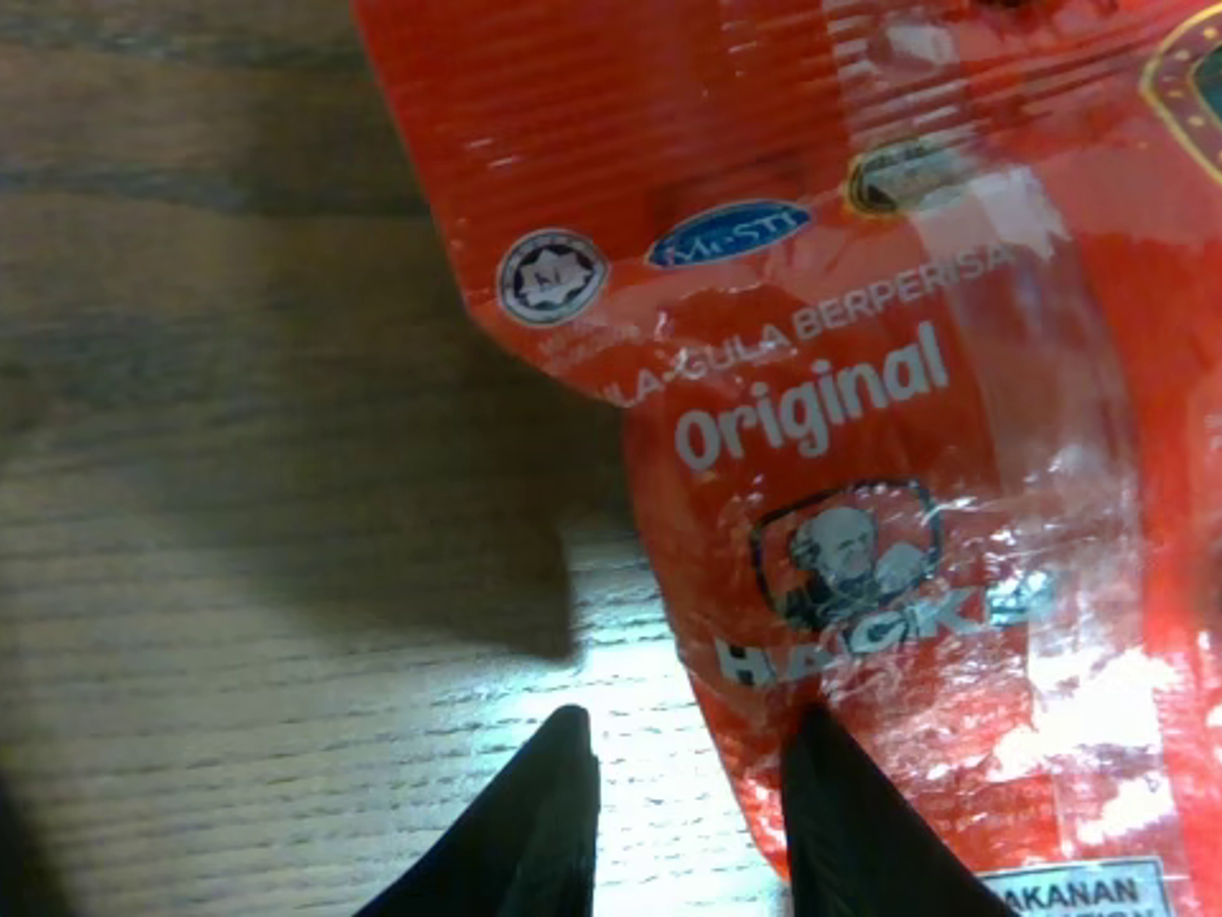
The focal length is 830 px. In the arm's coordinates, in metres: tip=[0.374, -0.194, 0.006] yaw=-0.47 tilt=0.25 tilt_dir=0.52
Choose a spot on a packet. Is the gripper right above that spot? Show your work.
Packet: pixel (1006, 276)
Spot straight below the gripper: (658, 687)
Error right in the image ≈ 0.027 m
Error up in the image ≈ 0.054 m
Image right, in the arm's axes = (cos(yaw), sin(yaw)) = (cos(-0.47), sin(-0.47)) = (0.892, -0.453)
Image up, in the arm's axes = (-sin(yaw), cos(yaw)) = (0.453, 0.892)
Move = error right * image right + error up * image up = 0.027 * (0.892, -0.453) + 0.054 * (0.453, 0.892) = (0.049, 0.036) m
New position = tip + move = (0.374, -0.194) + (0.049, 0.036) = (0.423, -0.158) m
Distance to move = sqrt(0.049^2 + 0.036^2) = 0.061 m
Lined up (within 0.02 m)? 0.061 >= 0.02, so no
